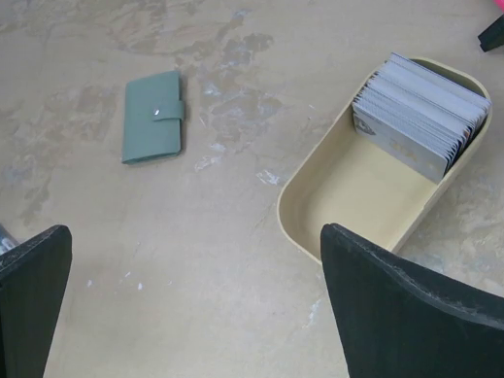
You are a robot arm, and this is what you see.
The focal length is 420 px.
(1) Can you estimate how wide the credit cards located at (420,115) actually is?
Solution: 9.0 centimeters
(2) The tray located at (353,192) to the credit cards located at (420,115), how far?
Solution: 9.1 centimeters
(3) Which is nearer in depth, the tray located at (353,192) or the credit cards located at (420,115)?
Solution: the credit cards
